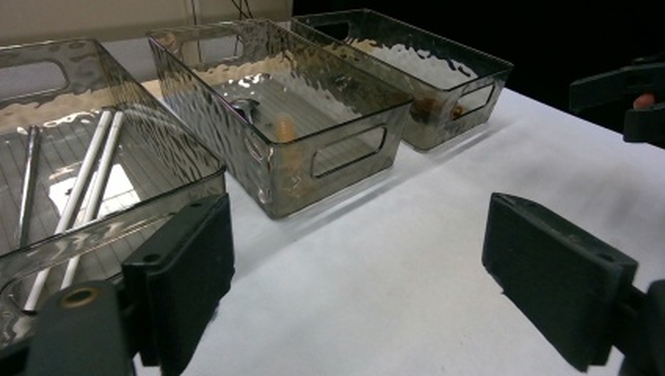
### Distance, pixel (82, 24) to pixel (46, 110) in mm? A rough figure will do.
approx. 717 mm

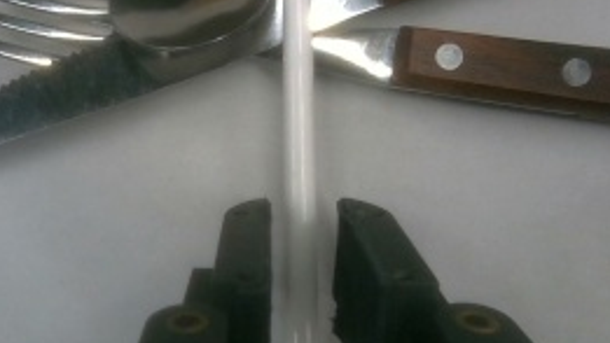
### Distance, pixel (328, 17) to pixel (470, 92) in mm? A rough figure will do.
approx. 35 mm

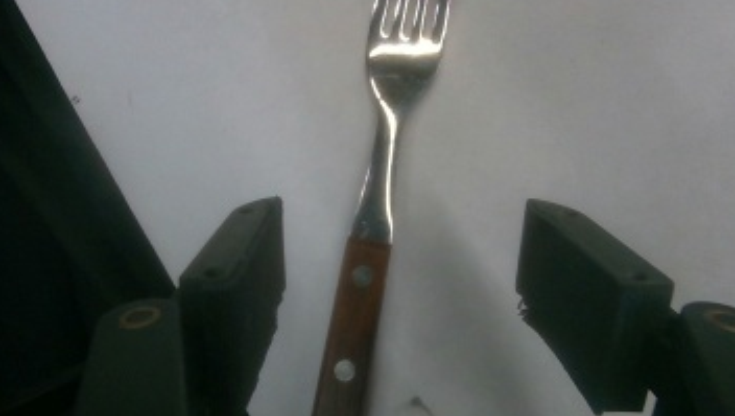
### Distance, pixel (199, 76) to pixel (498, 341) in mm? A rough figure will do.
approx. 127 mm

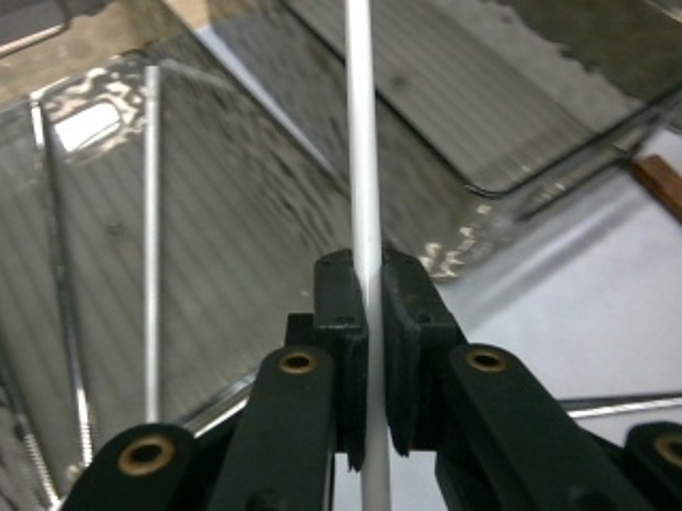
### Distance, pixel (612, 435) to pixel (621, 388) in mm? A rough figure will do.
approx. 22 mm

